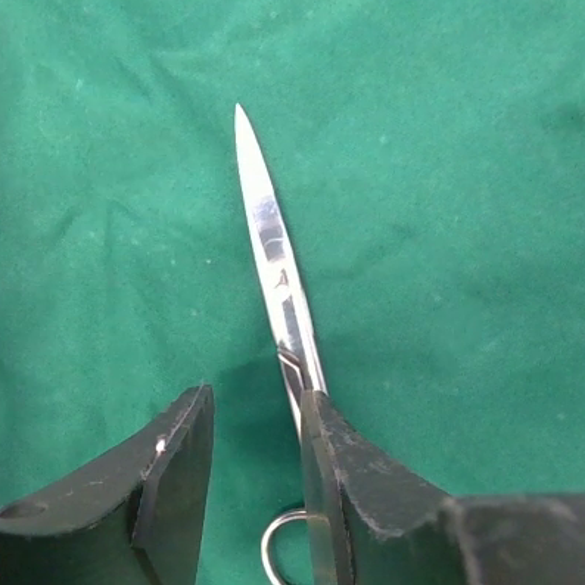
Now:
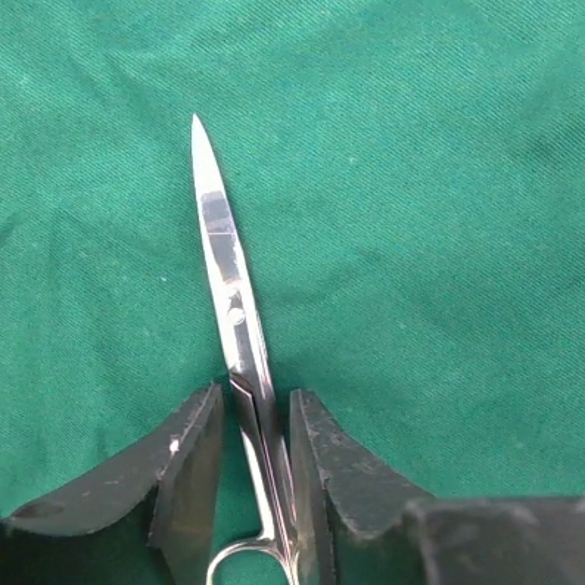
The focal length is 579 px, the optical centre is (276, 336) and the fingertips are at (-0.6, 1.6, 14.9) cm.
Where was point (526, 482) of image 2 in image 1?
[571, 454]
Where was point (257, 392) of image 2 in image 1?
[304, 366]
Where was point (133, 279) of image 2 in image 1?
[180, 262]
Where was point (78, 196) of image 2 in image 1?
[129, 187]
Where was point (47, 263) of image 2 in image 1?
[103, 250]
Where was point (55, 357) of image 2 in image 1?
[111, 337]
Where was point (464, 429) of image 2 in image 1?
[503, 399]
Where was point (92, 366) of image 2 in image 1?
[145, 344]
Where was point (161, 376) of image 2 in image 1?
[209, 352]
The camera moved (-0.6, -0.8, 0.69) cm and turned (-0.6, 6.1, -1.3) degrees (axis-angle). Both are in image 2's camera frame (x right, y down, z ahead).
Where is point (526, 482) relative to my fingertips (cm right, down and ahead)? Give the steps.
Same point in image 1: (571, 454)
Lens distortion: small
Without the rotation = (571, 454) rotated by (0.6, -6.1, 1.3) degrees = (494, 448)
Parallax in y = 448 − 482 = -34 px
Pixels from centre = 448 − 336 = 112 px
Depth = (focal length × move down − pixels from centre × move ahead) ÷ parallax = (579 × (-0.8) − 112 × 0.69) ÷ (-34) = (-463.2 − 77.28) ÷ (-34) = -540.48 ÷ (-34) = 15.9 cm
Right of the camera = (x − centre x) × depth ÷ focal length = (526 − 276) × 15.9 ÷ 579 = 6.9 cm
Down from the camera = (y − centre y) × depth ÷ focal length = (482 − 336) × 15.9 ÷ 579 = 4.0 cm
Offset = (right, down, depth) − fingertips = (6.9, 4.0, 15.9) − (-0.6, 1.6, 14.9) = (7.5, 2.4, 1.0) cm
Between the fingers? no
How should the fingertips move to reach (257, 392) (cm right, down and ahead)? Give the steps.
Same point in image 1: (304, 366)
Lens distortion: small
Without the rotation = (304, 366) rotated by (0.6, -6.1, 1.3) degrees = (242, 360)
Parallax in y = 360 − 392 = -32 px
Pixels from centre = 360 − 336 = 24 px
Depth = (focal length × move down − pixels from centre × move ahead) ÷ parallax = (579 × (-0.8) − 24 × 0.69) ÷ (-32) = (-463.2 − 16.56) ÷ (-32) = -479.76 ÷ (-32) = 15.0 cm
Right of the camera = (x − centre x) × depth ÷ focal length = (257 − 276) × 15.0 ÷ 579 = -0.5 cm
Down from the camera = (y − centre y) × depth ÷ focal length = (392 − 336) × 15.0 ÷ 579 = 1.5 cm
Offset = (right, down, depth) − fingertips = (-0.5, 1.5, 15.0) − (-0.6, 1.6, 14.9) = (0.1, -0.1, 0.1) cm
Between the fingers? yes
